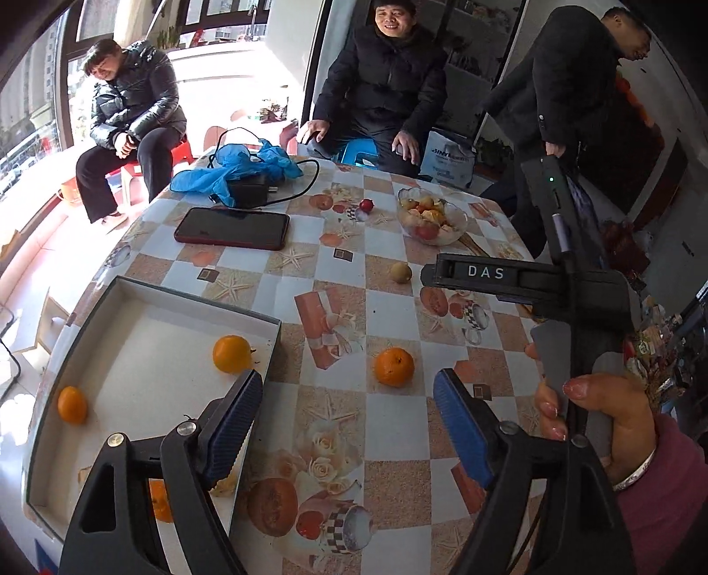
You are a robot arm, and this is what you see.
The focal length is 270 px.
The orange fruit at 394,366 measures 4 cm across.
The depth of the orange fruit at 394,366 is 24 cm.
